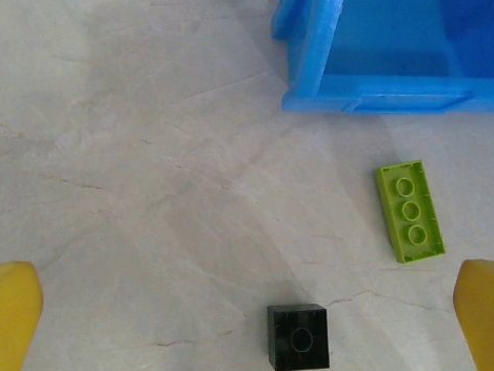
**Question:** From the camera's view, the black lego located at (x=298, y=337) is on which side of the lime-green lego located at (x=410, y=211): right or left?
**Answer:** left

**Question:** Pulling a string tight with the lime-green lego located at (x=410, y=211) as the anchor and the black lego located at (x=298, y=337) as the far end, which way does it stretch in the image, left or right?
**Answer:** left

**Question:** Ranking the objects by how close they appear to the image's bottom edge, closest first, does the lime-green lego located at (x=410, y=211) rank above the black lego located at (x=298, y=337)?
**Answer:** no

